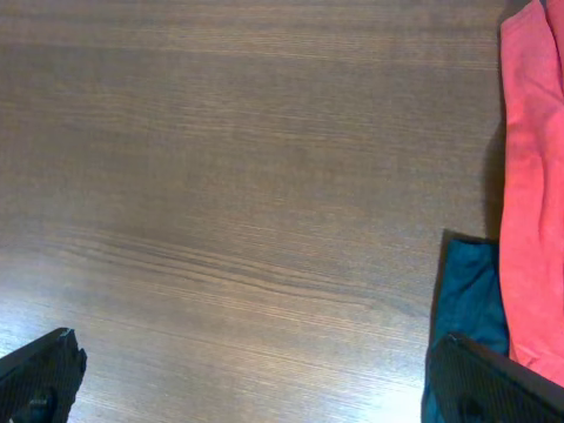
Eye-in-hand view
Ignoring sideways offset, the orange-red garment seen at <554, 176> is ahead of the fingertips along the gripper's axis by 11 in.
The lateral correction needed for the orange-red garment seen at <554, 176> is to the right.
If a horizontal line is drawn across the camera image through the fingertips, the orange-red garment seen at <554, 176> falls above it.
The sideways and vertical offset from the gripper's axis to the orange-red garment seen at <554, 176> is 11 in right and 2 in down.
